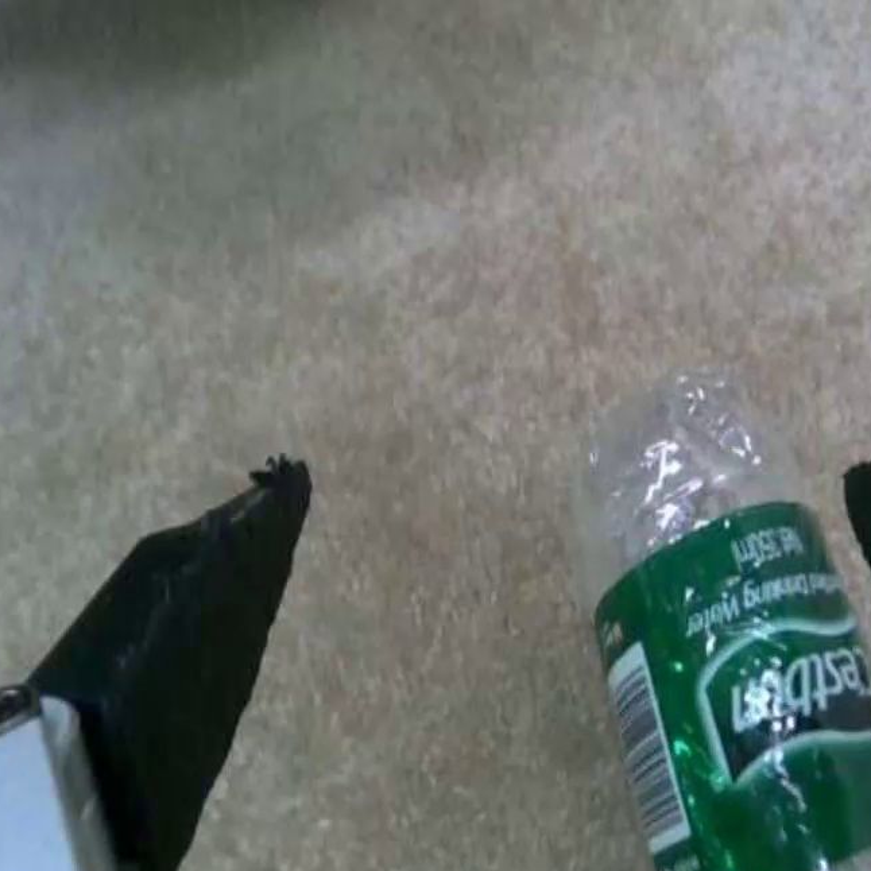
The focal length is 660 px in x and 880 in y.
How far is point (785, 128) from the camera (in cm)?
28.7
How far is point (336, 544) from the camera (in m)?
0.21
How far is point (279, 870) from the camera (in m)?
0.18
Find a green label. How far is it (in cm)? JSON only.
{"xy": [769, 773], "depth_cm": 12.5}
